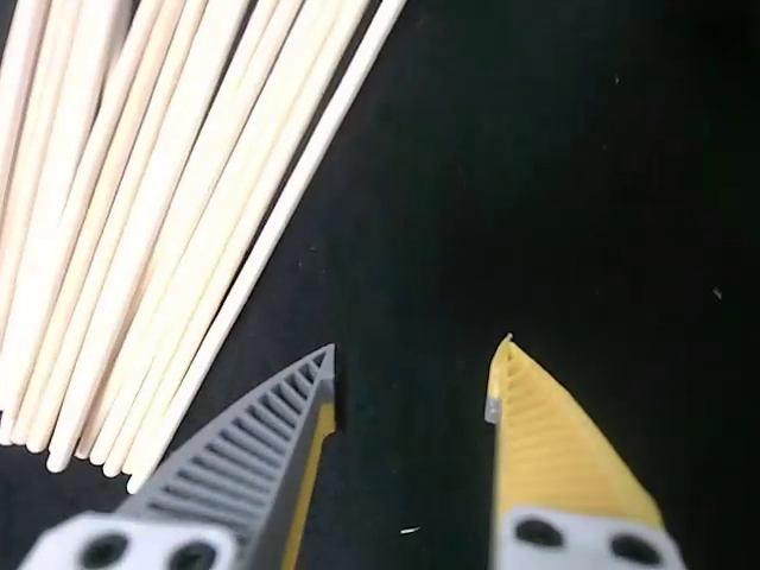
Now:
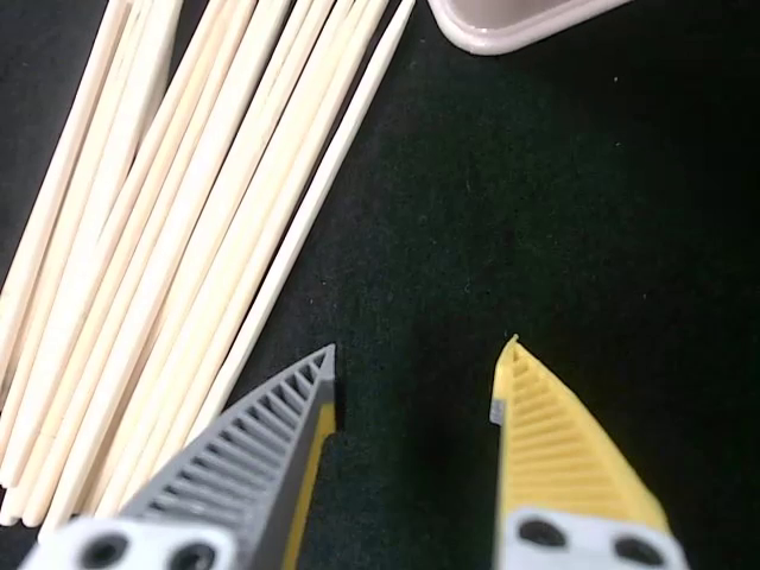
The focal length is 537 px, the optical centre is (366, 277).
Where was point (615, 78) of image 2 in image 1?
[617, 73]
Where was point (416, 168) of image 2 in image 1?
[412, 142]
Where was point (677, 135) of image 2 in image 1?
[660, 142]
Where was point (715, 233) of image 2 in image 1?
[672, 241]
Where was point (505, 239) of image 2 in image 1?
[490, 226]
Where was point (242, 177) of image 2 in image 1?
[230, 131]
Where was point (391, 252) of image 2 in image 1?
[382, 228]
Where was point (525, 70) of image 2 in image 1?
[532, 48]
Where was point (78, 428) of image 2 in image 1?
[72, 374]
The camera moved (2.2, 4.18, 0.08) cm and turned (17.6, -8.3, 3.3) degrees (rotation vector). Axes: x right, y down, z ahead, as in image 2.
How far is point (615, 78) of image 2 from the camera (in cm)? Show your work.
Match in image 1: (617, 73)
Lens distortion: small
With the camera's turn undone = (617, 73) rotated by (-17.6, 8.3, -3.3) degrees = (689, 222)
Parallax in y = 222 - 78 = 144 px
Pixels from centre = 222 - 277 = -55 px
Depth = (focal length · move down - pixels from centre · move ahead) / parallax = (537 · 4.18 - (-55) · 0.08) / 144 = (2244.66 - (-4.4)) / 144 = 2249.06 / 144 = 15.6 cm
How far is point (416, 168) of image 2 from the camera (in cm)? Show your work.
Match in image 1: (412, 142)
Lens distortion: small
With the camera's turn undone = (412, 142) rotated by (-17.6, 8.3, -3.3) degrees = (487, 304)
Parallax in y = 304 - 168 = 136 px
Pixels from centre = 304 - 277 = 27 px
Depth = (focal length · move down - pixels from centre · move ahead) / parallax = (537 · 4.18 - 27 · 0.08) / 136 = (2244.66 - 2.16) / 136 = 2242.5 / 136 = 16.5 cm
